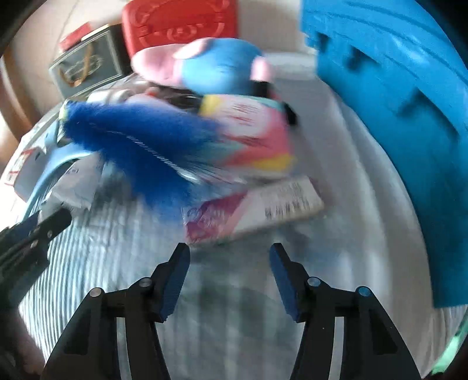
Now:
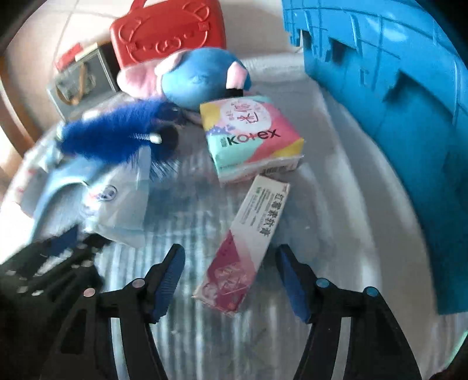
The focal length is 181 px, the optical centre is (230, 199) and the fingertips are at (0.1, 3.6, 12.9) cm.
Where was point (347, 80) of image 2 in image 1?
[360, 88]
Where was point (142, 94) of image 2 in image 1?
[158, 78]
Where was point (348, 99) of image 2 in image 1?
[358, 105]
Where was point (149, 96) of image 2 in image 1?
[164, 80]
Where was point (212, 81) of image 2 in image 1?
[238, 72]
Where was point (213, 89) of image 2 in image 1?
[238, 79]
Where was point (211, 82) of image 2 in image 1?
[237, 72]
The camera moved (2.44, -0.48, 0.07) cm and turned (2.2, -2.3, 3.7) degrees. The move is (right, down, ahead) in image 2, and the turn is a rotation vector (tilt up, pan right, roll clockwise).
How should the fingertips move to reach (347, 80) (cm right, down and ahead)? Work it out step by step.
Same point in image 1: (360, 88)
Lens distortion: too large to triangulate
Depth ≈ 17.6 cm
Right of the camera ≈ 16.8 cm
Down from the camera ≈ -17.1 cm
Offset = (right, down, depth) - fingertips = (16.8, -17.1, 17.6) - (0.1, 3.6, 12.9) = (16.7, -20.7, 4.7) cm
If I closed now, would that point be between the fingertips? no
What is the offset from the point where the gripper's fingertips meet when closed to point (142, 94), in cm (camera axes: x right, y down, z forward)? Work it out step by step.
Same point in image 1: (158, 78)
Lens distortion: too large to triangulate
Depth ≈ 18.8 cm
Right of the camera ≈ -11.5 cm
Down from the camera ≈ -13.8 cm
Offset = (right, down, depth) - fingertips = (-11.5, -13.8, 18.8) - (0.1, 3.6, 12.9) = (-11.6, -17.4, 5.9) cm
If I closed now, would that point be between the fingertips? no
